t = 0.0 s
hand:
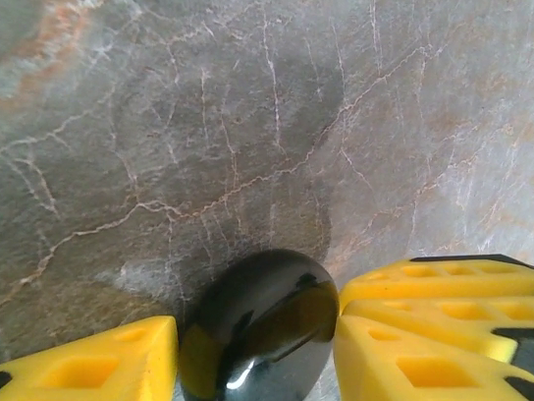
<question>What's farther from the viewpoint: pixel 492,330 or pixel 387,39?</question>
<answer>pixel 387,39</answer>
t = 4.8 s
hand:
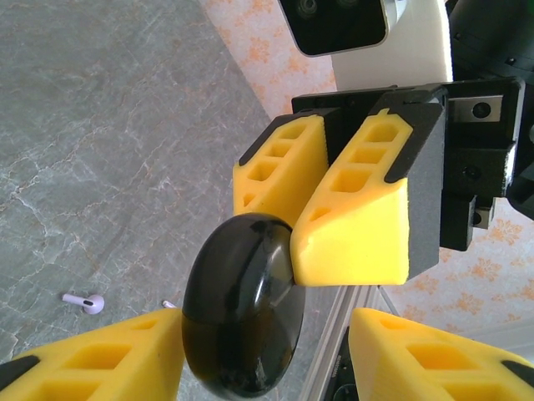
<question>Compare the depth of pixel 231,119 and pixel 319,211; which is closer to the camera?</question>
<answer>pixel 319,211</answer>
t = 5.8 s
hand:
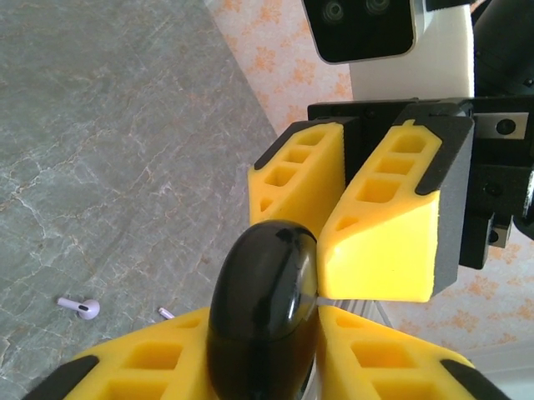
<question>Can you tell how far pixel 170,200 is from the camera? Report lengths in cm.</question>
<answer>39.7</answer>
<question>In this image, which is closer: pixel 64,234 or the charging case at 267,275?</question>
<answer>charging case at 267,275</answer>
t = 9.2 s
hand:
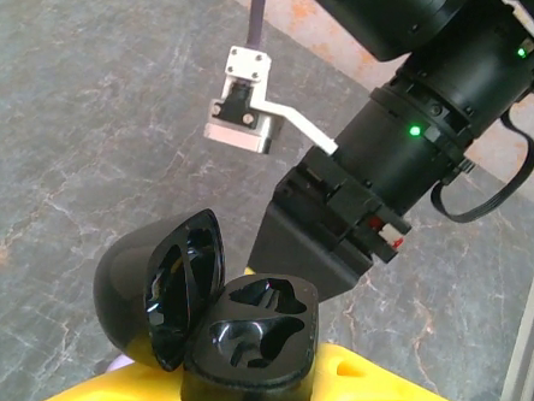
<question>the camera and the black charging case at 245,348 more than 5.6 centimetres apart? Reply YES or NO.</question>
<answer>YES</answer>
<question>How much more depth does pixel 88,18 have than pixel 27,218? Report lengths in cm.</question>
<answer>22.6</answer>
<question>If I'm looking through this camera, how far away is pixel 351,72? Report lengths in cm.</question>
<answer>78.5</answer>
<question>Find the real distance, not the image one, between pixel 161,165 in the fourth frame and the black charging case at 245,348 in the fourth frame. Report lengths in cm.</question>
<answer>38.5</answer>
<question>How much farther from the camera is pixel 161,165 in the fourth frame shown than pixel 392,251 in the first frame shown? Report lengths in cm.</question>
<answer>27.5</answer>
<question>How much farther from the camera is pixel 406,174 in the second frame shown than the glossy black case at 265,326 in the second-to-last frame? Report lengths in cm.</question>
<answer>2.3</answer>
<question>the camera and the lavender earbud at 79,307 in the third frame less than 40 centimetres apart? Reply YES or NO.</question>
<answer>YES</answer>
